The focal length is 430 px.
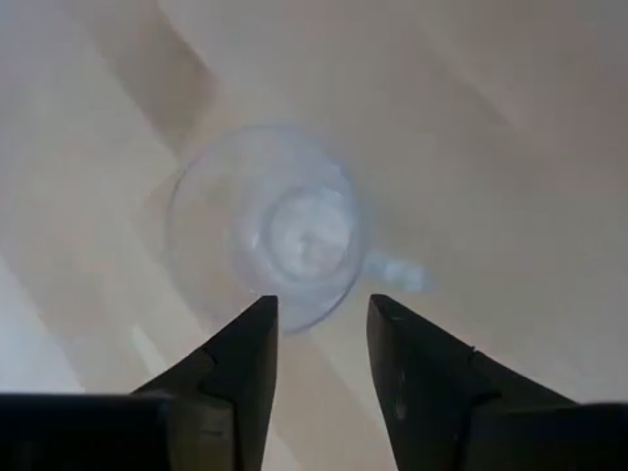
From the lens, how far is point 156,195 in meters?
0.24

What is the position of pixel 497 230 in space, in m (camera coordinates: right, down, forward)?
(0.085, -0.002, 0.203)

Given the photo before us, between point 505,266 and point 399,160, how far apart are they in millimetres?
71

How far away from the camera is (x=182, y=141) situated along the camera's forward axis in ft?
0.80

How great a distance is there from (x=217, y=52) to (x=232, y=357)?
216 millimetres

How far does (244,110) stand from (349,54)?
0.06 meters

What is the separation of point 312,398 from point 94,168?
19.0cm

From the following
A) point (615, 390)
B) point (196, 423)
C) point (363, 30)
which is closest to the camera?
point (196, 423)

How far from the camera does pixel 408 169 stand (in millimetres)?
213

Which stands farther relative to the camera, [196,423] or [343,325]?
[343,325]

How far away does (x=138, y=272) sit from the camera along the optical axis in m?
0.24

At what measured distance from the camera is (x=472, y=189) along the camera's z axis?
20.6 cm

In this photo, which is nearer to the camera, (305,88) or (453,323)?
(453,323)

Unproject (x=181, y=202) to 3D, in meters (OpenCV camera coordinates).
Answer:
(-0.077, -0.019, 0.241)

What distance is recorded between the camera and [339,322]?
0.714 ft

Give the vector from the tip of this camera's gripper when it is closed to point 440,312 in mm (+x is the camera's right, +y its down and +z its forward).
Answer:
(57, 17, 97)

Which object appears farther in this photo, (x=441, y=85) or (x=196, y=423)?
(x=441, y=85)

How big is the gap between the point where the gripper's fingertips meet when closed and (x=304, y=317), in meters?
0.12

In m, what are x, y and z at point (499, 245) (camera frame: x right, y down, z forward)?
(0.086, 0.005, 0.203)

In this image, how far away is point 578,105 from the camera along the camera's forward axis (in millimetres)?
198

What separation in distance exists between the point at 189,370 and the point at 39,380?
0.26m

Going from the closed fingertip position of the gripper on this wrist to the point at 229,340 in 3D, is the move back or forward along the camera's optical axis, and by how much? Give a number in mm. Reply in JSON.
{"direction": "back", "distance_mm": 35}

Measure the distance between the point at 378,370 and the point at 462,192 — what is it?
0.14m

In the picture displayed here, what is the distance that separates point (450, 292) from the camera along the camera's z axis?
20.6cm

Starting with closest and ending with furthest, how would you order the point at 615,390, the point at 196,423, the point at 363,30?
1. the point at 196,423
2. the point at 615,390
3. the point at 363,30

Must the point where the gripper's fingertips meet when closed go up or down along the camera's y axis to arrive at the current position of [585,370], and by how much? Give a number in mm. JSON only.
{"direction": "down", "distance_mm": 39}

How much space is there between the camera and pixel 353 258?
21.7 centimetres
